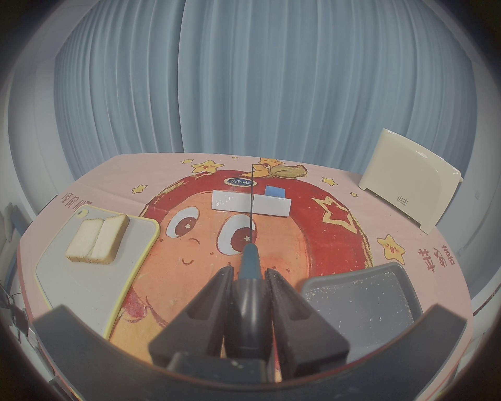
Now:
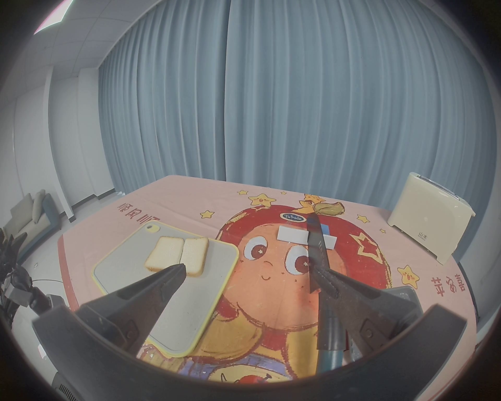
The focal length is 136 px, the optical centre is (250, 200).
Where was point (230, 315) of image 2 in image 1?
[137, 314]
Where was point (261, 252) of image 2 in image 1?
[187, 227]
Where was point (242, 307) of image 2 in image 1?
[152, 304]
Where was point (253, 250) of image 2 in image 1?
[178, 225]
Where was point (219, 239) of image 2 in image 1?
[143, 215]
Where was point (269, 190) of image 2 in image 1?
[218, 156]
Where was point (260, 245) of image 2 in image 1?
[189, 218]
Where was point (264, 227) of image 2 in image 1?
[200, 196]
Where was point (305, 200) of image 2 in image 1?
[259, 164]
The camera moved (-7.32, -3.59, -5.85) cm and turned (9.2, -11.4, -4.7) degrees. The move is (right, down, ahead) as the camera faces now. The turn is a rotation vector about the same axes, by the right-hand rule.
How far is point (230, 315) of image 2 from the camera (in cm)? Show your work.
Match in image 1: (137, 314)
Lens distortion: too large to triangulate
Depth by eye ≈ 14.1 cm
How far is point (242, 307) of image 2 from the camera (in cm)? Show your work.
Match in image 1: (152, 304)
Lens distortion: too large to triangulate
Depth by eye ≈ 15.1 cm
